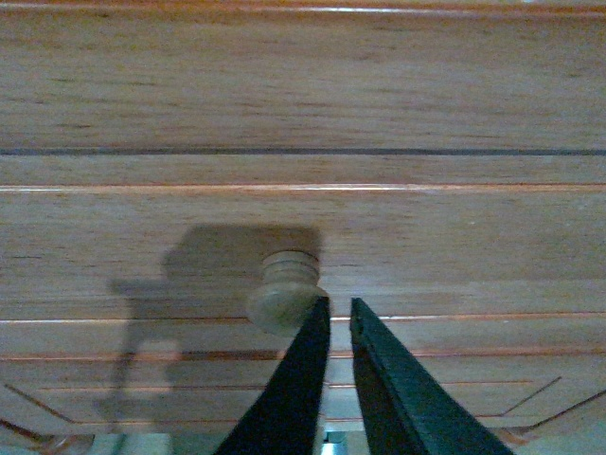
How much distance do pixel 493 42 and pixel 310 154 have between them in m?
0.036

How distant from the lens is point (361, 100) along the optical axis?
67 millimetres

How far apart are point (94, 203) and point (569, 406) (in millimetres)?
283

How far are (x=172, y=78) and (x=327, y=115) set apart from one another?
2.7 centimetres

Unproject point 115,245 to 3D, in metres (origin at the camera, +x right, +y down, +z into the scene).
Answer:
(-0.047, 0.003, 0.095)

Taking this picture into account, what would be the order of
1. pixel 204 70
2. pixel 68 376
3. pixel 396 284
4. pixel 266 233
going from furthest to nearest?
pixel 68 376, pixel 396 284, pixel 266 233, pixel 204 70

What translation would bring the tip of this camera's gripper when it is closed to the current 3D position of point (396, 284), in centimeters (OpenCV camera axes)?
(1.9, -0.6, 1.2)

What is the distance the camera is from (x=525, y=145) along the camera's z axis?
0.075 metres

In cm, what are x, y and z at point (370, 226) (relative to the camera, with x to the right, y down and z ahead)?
(1.6, -0.2, 9.1)

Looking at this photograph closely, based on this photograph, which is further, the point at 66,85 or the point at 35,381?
the point at 35,381

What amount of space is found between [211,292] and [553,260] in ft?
0.325

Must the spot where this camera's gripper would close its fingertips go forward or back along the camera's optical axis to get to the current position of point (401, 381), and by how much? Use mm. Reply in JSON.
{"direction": "back", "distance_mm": 33}

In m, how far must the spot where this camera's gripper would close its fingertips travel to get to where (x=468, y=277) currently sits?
0.042

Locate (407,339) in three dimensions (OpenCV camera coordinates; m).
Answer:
(0.041, 0.042, 0.148)

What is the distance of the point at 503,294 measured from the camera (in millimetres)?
121

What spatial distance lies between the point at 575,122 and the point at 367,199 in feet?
0.138

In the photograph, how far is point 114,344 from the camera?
146 millimetres

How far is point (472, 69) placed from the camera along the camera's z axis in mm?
63

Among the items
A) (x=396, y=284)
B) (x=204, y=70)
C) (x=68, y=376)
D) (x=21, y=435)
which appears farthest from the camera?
(x=21, y=435)

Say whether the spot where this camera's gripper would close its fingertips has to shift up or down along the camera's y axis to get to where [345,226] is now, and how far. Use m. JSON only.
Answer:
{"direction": "up", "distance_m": 0.023}

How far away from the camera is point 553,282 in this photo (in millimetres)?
115

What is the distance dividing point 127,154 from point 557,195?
0.093 meters

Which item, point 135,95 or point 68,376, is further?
point 68,376

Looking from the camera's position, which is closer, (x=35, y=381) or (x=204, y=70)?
(x=204, y=70)

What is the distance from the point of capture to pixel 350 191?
82 mm

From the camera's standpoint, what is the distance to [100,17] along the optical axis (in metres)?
0.056

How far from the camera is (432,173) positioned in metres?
0.079
